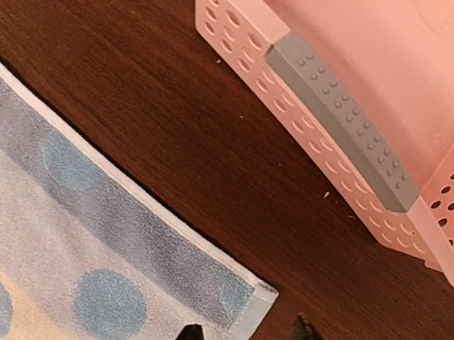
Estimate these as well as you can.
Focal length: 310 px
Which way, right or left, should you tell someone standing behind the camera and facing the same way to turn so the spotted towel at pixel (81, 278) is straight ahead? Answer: left
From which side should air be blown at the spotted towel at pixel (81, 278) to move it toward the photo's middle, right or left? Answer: left
